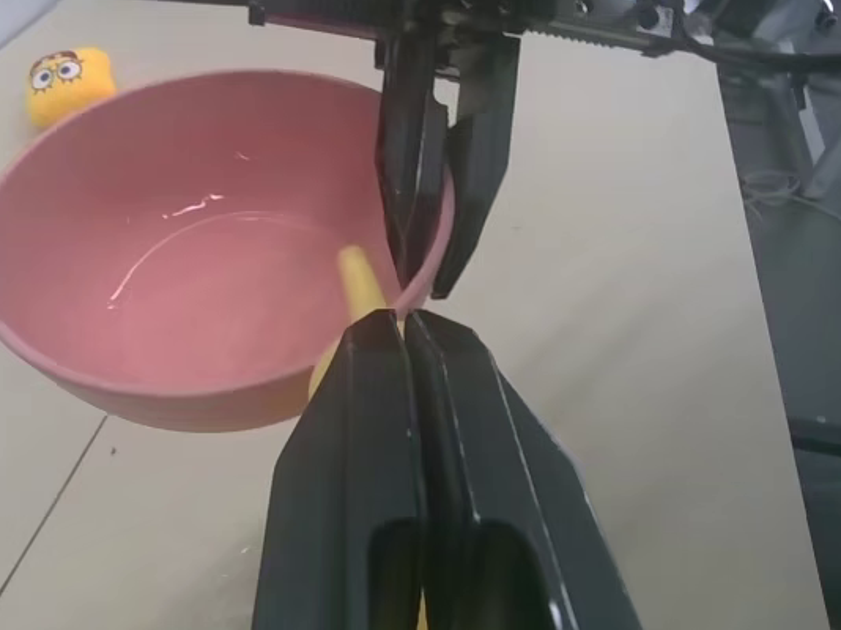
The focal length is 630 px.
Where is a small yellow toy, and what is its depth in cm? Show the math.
Position in the image: (70, 79)
Edge pixels: (26, 102), (109, 60)
Apparent size = √((109 - 26)² + (102 - 60)²) = 93 px
Physical size ≈ 7.9 cm
Depth = focal length × physical size / apparent size = 630 × 7.9 / 93 = 53.5 cm
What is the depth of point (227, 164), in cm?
21.0
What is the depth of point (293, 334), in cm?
18.3
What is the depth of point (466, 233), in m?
0.162
